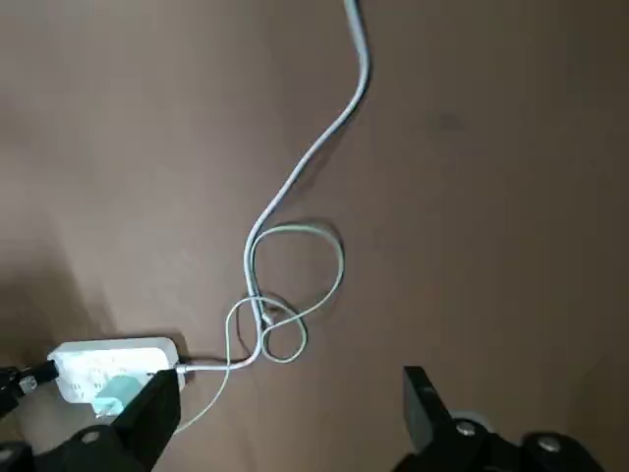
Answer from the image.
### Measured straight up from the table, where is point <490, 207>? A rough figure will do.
0 centimeters

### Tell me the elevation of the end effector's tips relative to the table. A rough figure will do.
31 centimeters

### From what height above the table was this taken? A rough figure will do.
44 centimeters

